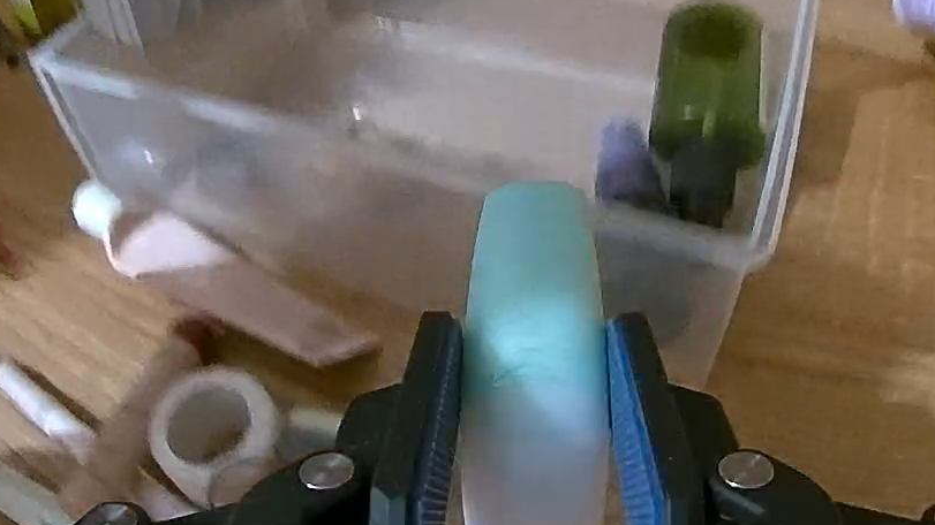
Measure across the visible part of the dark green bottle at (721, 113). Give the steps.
Physical span ≈ 3.9 cm
Opposite edges: (651, 113), (761, 113)
Span in pixels = 761 − 651 = 110 px
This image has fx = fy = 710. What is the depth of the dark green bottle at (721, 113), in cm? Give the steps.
Depth = focal length × physical span ÷ span in pixels = 710 × 3.9 ÷ 110 = 25.2 cm
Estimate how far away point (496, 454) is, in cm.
10.4
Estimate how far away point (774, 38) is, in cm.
27.0
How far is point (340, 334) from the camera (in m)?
0.215
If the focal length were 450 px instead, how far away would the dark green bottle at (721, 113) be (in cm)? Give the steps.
Depth = focal length × physical span ÷ span in pixels = 450 × 3.9 ÷ 110 = 16.0 cm
